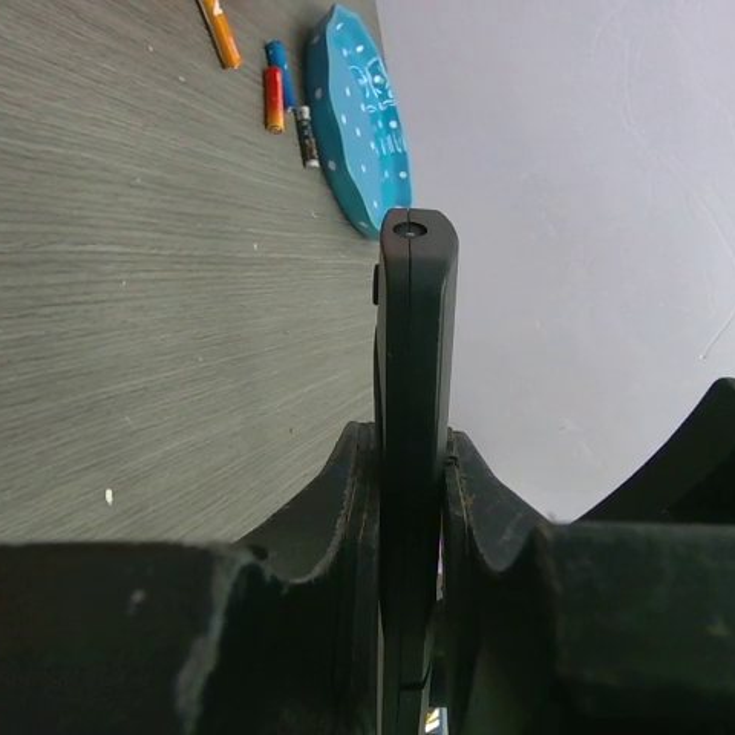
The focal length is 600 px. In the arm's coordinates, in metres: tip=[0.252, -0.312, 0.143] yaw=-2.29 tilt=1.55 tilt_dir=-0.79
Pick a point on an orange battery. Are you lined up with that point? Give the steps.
Orange battery: at (273, 75)
Where the gripper would land if lowered vertically: (11, 505)
Offset right in the image: about 0.038 m
Offset up in the image: about 0.301 m
Image right, in the arm's axes = (cos(yaw), sin(yaw)) = (cos(-2.29), sin(-2.29)) = (-0.659, -0.752)
Image up, in the arm's axes = (-sin(yaw), cos(yaw)) = (0.752, -0.659)
Move = offset right * image right + offset up * image up = 0.038 * (-0.659, -0.752) + 0.301 * (0.752, -0.659) = (0.201, -0.227) m
Goal = tip + move = (0.252, -0.312) + (0.201, -0.227) = (0.453, -0.539) m
Distance to move = sqrt(0.201^2 + (-0.227)^2) = 0.303 m
Lined up (within 0.02 m)? 0.303 >= 0.02, so no
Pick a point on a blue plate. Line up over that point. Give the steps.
Blue plate: at (357, 126)
Where the gripper would land if lowered vertically: (11, 505)
Offset right in the image: about 0.149 m
Offset up in the image: about 0.407 m
Image right, in the arm's axes = (cos(yaw), sin(yaw)) = (cos(-2.29), sin(-2.29)) = (-0.659, -0.752)
Image up, in the arm's axes = (-sin(yaw), cos(yaw)) = (0.752, -0.659)
Move = offset right * image right + offset up * image up = 0.149 * (-0.659, -0.752) + 0.407 * (0.752, -0.659) = (0.208, -0.380) m
Goal = tip + move = (0.252, -0.312) + (0.208, -0.380) = (0.460, -0.692) m
Distance to move = sqrt(0.208^2 + (-0.380)^2) = 0.433 m
Already lined up (within 0.02 m)? 0.433 >= 0.02, so no
